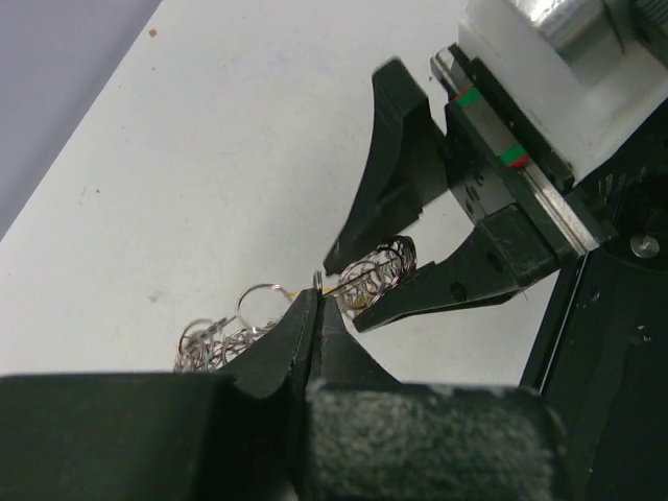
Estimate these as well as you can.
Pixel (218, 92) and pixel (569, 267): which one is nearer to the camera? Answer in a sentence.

That would be pixel (569, 267).

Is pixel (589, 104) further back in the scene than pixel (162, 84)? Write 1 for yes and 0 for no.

0

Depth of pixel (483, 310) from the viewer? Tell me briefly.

Looks like 47.7 cm.

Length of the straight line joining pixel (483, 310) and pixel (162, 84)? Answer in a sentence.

They're about 56.2 cm apart.

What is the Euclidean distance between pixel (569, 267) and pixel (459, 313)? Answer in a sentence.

The distance is about 14.2 cm.

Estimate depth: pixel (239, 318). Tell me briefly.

Close to 50.9 cm.

